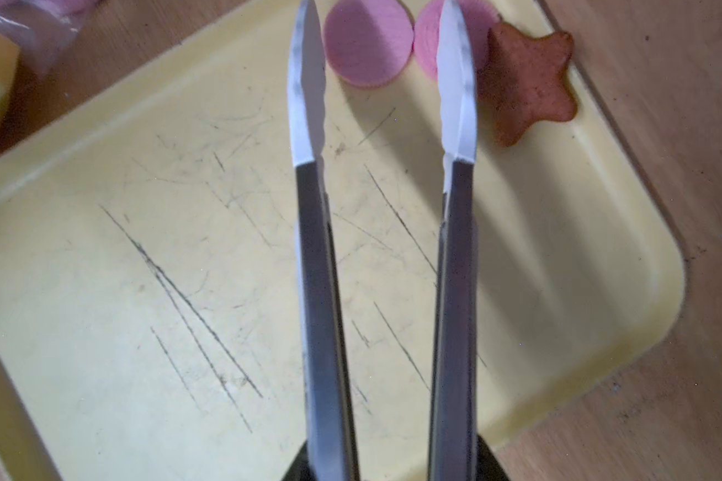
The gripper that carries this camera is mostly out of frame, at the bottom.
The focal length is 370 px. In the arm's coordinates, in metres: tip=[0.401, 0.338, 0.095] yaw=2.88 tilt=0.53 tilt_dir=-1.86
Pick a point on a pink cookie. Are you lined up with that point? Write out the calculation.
Pink cookie: at (368, 35)
Going straight down, the gripper lands at: (383, 371)
Gap right in the image ≈ -0.008 m
Gap up in the image ≈ 0.150 m
Image right, in the arm's axes = (cos(yaw), sin(yaw)) = (cos(2.88), sin(2.88)) = (-0.966, 0.259)
Image up, in the arm's axes = (-sin(yaw), cos(yaw)) = (-0.259, -0.966)
Move = gap right * image right + gap up * image up = -0.008 * (-0.966, 0.259) + 0.150 * (-0.259, -0.966) = (-0.031, -0.147) m
New position = tip + move = (0.401, 0.338) + (-0.031, -0.147) = (0.370, 0.191) m
Distance to move = sqrt((-0.031)^2 + (-0.147)^2) = 0.150 m
Lined up (within 0.02 m)? 0.150 >= 0.02, so no
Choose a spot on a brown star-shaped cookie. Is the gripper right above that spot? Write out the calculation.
Brown star-shaped cookie: at (523, 85)
Going straight down, the gripper lands at: (383, 371)
Gap right in the image ≈ 0.062 m
Gap up in the image ≈ 0.121 m
Image right, in the arm's axes = (cos(yaw), sin(yaw)) = (cos(2.88), sin(2.88)) = (-0.966, 0.259)
Image up, in the arm's axes = (-sin(yaw), cos(yaw)) = (-0.259, -0.966)
Move = gap right * image right + gap up * image up = 0.062 * (-0.966, 0.259) + 0.121 * (-0.259, -0.966) = (-0.091, -0.101) m
New position = tip + move = (0.401, 0.338) + (-0.091, -0.101) = (0.310, 0.237) m
Distance to move = sqrt((-0.091)^2 + (-0.101)^2) = 0.136 m
Lined up (within 0.02 m)? 0.136 >= 0.02, so no
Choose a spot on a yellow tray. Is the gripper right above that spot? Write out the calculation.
Yellow tray: at (103, 260)
Going straight down, the gripper lands at: (383, 371)
Gap right in the image ≈ -0.135 m
Gap up in the image ≈ 0.048 m
Image right, in the arm's axes = (cos(yaw), sin(yaw)) = (cos(2.88), sin(2.88)) = (-0.966, 0.259)
Image up, in the arm's axes = (-sin(yaw), cos(yaw)) = (-0.259, -0.966)
Move = gap right * image right + gap up * image up = -0.135 * (-0.966, 0.259) + 0.048 * (-0.259, -0.966) = (0.118, -0.081) m
New position = tip + move = (0.401, 0.338) + (0.118, -0.081) = (0.519, 0.257) m
Distance to move = sqrt(0.118^2 + (-0.081)^2) = 0.143 m
Lined up (within 0.02 m)? 0.143 >= 0.02, so no
